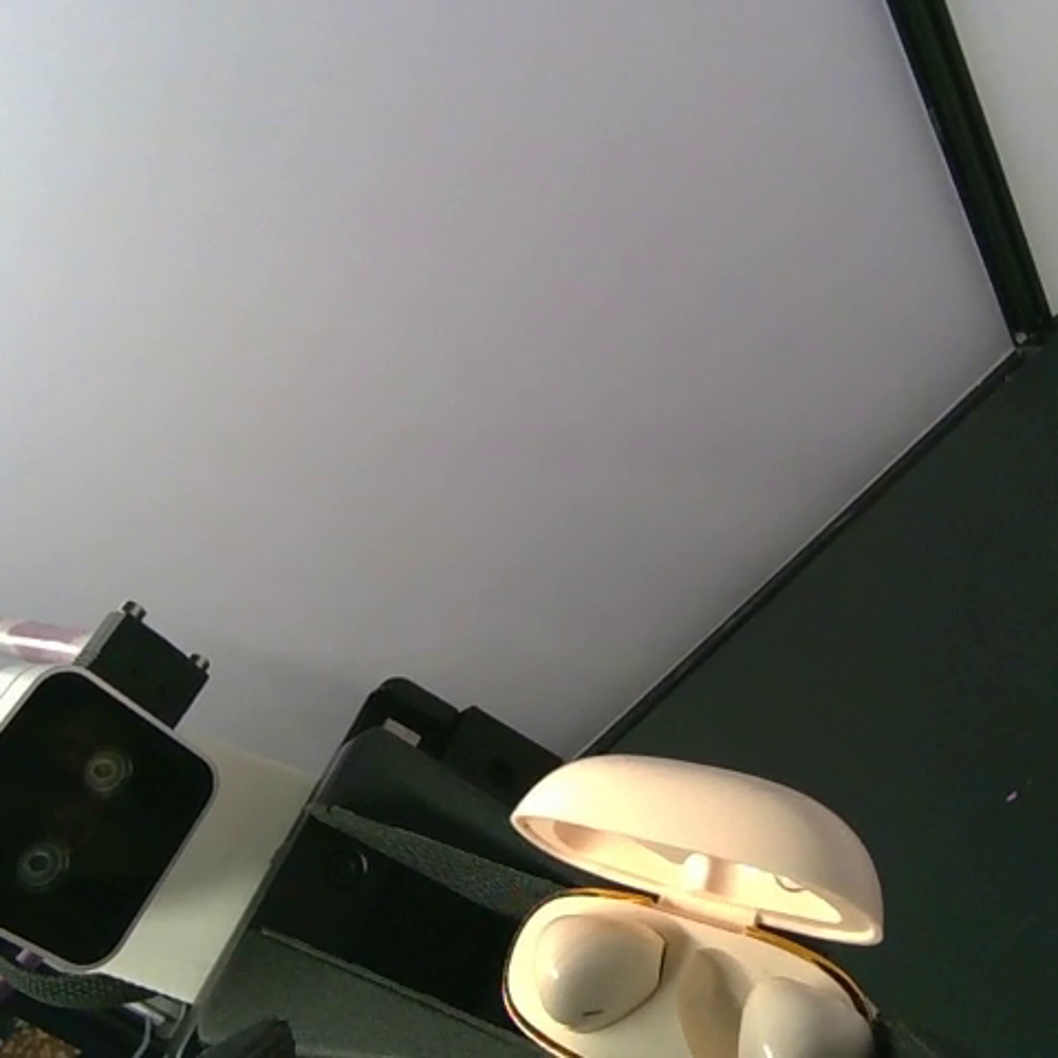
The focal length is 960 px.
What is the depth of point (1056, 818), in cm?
54.7
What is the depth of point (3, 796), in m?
0.161
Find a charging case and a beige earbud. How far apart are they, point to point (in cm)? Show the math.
Charging case: pixel (713, 838), depth ≈ 12.0 cm
Beige earbud: pixel (596, 953), depth ≈ 13.1 cm
Difference in the image plane ≈ 2.4 cm
Depth difference = 13.1 − 12.0 = 1.1 cm
Distance = √(difference in the image plane² + depth difference²) = √(2.4² + 1.1²) = 2.6 cm
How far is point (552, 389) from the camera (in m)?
0.735
